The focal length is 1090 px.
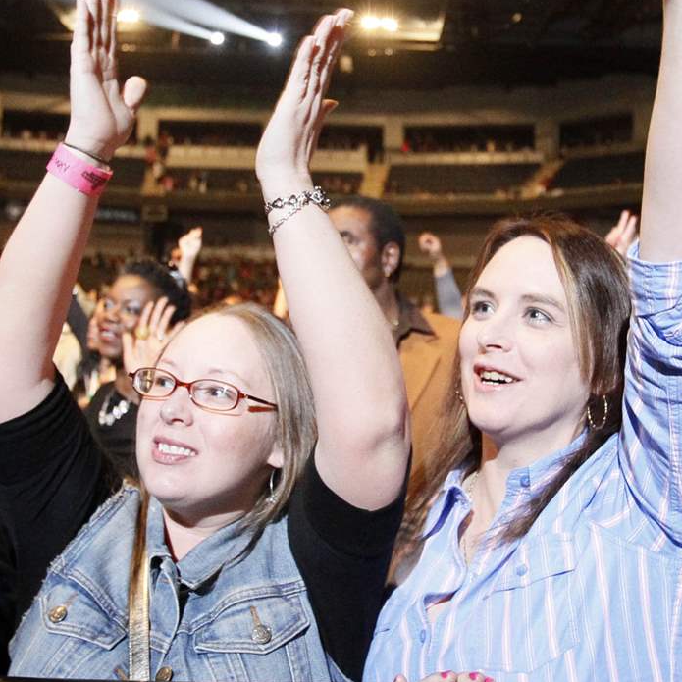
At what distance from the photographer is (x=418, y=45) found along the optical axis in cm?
2204

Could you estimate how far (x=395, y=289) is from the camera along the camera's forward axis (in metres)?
4.03

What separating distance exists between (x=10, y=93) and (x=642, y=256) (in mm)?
29642

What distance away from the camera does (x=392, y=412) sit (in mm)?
1334

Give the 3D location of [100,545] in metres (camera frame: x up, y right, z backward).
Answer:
(-0.28, -0.33, -1.55)

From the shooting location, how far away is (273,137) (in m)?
1.41

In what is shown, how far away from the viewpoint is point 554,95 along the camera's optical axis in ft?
92.5

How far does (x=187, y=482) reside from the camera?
156cm

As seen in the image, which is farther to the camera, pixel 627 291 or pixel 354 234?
pixel 354 234

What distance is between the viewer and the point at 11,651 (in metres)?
1.49

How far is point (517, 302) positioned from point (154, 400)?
552mm

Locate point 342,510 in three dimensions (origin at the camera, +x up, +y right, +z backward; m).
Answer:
(-0.21, 0.00, -1.36)

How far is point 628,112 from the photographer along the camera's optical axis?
26.6m

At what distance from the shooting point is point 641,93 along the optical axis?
86.6 feet

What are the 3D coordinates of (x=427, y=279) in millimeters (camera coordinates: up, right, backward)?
(1608, 2245, -28345)

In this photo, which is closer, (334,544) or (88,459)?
(334,544)

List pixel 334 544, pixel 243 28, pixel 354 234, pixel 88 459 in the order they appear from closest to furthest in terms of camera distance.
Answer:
1. pixel 334 544
2. pixel 88 459
3. pixel 354 234
4. pixel 243 28

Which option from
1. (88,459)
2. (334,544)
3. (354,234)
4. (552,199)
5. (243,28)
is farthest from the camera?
(552,199)

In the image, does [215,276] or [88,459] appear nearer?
[88,459]

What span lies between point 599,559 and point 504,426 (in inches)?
9.5

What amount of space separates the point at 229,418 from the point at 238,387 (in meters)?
0.05

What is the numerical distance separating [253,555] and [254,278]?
2625 cm

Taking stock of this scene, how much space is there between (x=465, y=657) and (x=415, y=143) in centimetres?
2850
